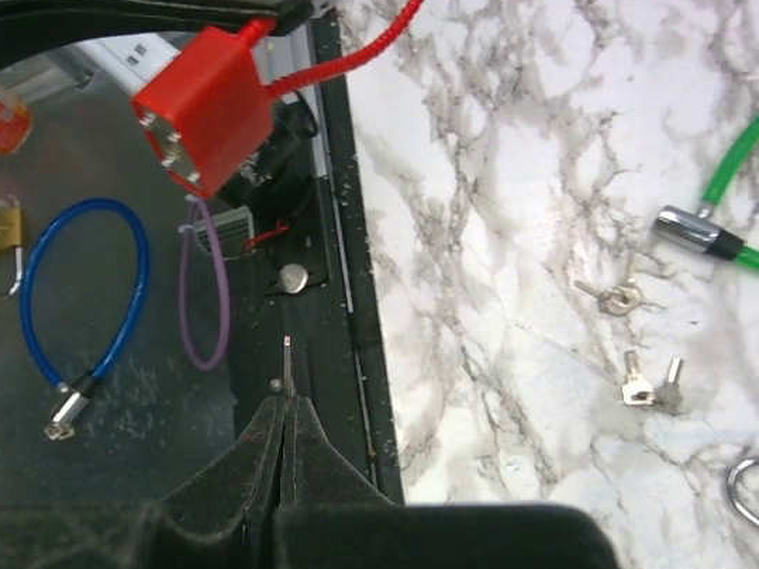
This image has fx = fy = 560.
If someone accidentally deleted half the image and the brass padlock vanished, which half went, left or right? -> left
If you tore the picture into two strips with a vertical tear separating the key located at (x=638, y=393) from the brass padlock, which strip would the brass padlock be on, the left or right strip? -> left
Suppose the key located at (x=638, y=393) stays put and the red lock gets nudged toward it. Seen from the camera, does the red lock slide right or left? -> right
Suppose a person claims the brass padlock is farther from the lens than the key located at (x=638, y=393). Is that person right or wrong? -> right
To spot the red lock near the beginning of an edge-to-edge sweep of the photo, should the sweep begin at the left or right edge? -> left
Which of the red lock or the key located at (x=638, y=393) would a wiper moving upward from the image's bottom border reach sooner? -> the key
